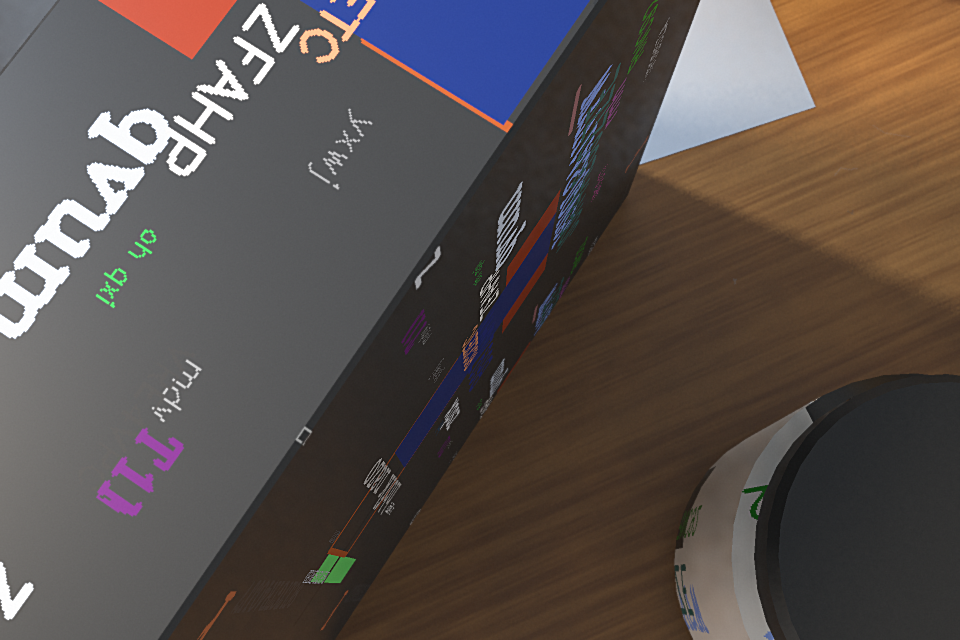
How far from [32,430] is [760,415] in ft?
0.82

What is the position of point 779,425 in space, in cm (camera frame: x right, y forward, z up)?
(6.8, 27.6, -2.4)

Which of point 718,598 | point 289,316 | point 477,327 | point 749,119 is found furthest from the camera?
point 749,119

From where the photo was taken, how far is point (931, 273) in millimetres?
361

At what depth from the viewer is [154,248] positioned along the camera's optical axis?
0.15m

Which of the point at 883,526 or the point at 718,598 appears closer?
the point at 883,526

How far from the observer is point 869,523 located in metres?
0.24

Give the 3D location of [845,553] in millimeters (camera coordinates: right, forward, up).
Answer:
(72, 240, -46)

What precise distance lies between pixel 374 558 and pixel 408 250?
0.17 m

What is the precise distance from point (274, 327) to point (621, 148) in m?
0.14

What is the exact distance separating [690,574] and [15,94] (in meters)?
0.22

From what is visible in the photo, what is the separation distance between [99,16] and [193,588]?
7.2cm

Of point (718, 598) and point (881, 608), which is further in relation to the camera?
point (718, 598)

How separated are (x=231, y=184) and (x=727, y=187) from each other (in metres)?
0.24

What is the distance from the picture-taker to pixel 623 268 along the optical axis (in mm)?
362

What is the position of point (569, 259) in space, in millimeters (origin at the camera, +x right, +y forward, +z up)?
(23, 314, 16)

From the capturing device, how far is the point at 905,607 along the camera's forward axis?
0.782 feet

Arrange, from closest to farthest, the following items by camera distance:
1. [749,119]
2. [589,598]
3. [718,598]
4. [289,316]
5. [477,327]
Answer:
[289,316] → [477,327] → [718,598] → [589,598] → [749,119]

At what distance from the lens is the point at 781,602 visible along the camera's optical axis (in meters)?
0.24

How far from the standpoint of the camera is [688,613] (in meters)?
0.32

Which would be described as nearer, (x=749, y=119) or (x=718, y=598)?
(x=718, y=598)

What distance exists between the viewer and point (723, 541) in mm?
271

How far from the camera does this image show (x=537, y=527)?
34.5 centimetres
